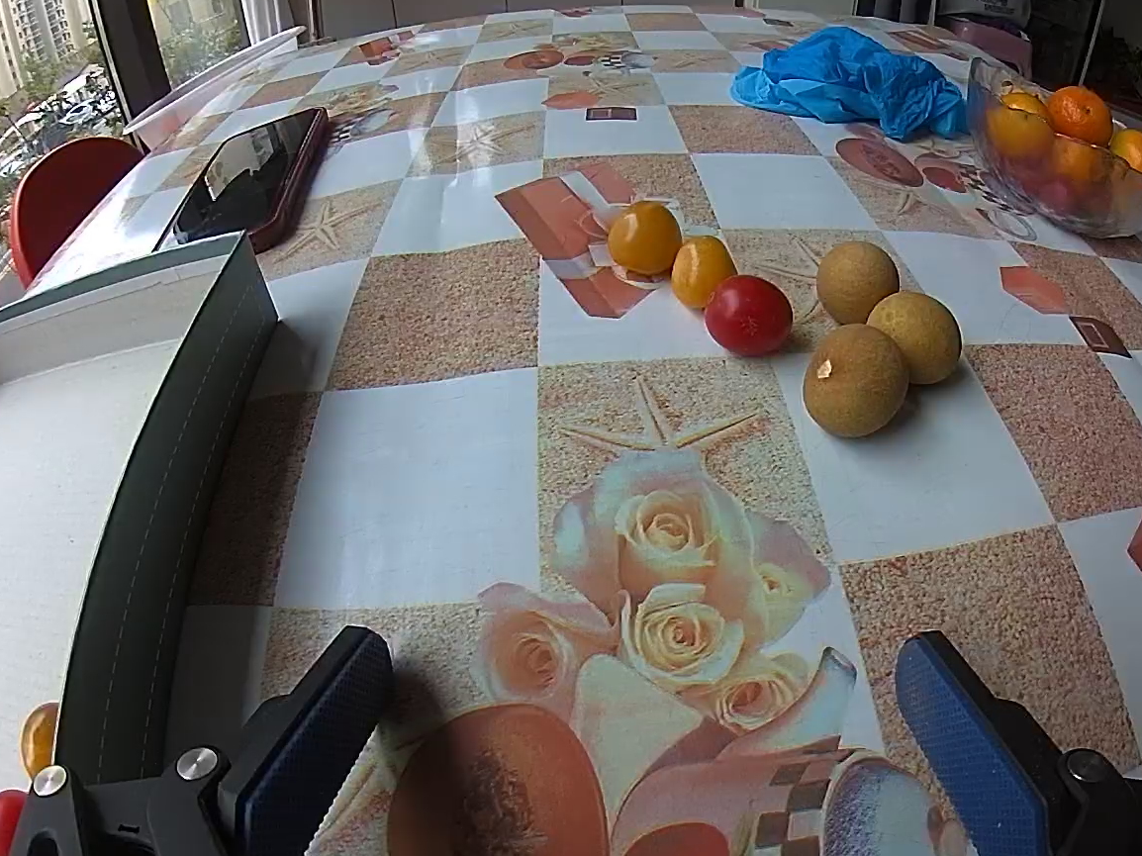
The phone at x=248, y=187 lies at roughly 23.0 cm from the camera.
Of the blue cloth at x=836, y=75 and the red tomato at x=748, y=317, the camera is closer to the red tomato.
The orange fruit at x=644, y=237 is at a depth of 17.6 cm.
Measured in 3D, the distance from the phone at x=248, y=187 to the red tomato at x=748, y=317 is 25.1 cm.
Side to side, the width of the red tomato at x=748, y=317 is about 2.2 cm.
